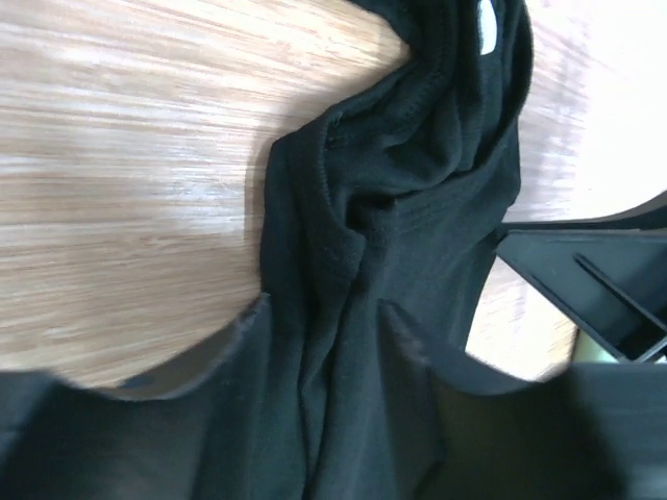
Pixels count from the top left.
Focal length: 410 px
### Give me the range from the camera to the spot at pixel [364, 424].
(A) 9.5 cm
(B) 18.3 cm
(B)

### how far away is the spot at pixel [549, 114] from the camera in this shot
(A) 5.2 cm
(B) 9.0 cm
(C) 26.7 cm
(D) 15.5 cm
(C)

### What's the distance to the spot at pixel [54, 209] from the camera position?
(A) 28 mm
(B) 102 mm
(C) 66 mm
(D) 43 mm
(B)

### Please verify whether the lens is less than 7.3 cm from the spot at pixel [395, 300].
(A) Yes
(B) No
(B)

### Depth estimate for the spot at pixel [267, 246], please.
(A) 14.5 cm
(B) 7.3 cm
(A)

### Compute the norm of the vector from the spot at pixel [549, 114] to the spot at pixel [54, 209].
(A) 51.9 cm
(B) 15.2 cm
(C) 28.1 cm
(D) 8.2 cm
(C)

